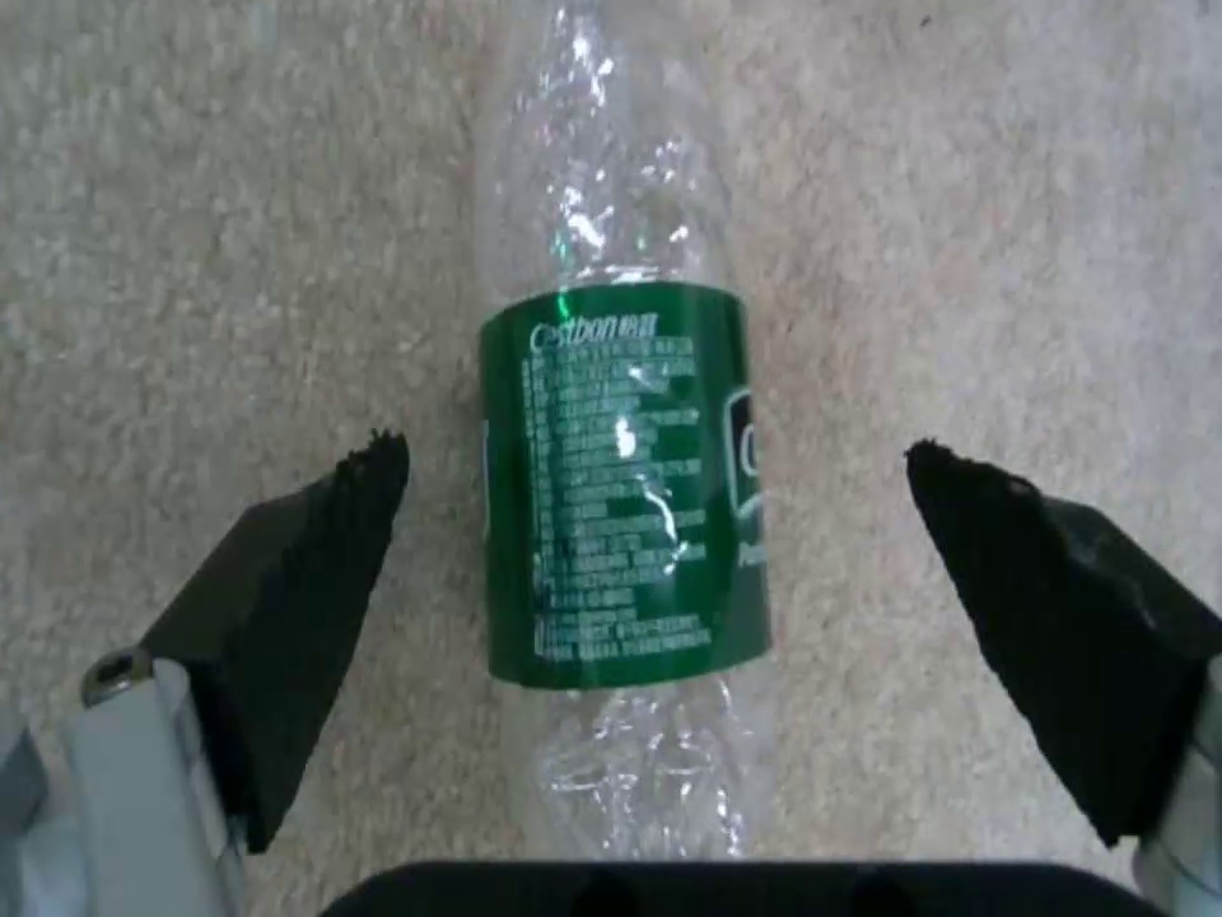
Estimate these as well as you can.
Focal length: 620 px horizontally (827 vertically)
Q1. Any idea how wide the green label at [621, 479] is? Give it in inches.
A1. Approximately 2 in.

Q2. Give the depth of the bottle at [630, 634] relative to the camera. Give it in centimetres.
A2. Roughly 11 cm.

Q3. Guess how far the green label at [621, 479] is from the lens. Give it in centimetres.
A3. It's roughly 11 cm from the lens.

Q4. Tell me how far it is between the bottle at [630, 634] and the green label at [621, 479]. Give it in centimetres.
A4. They're about 2 cm apart.

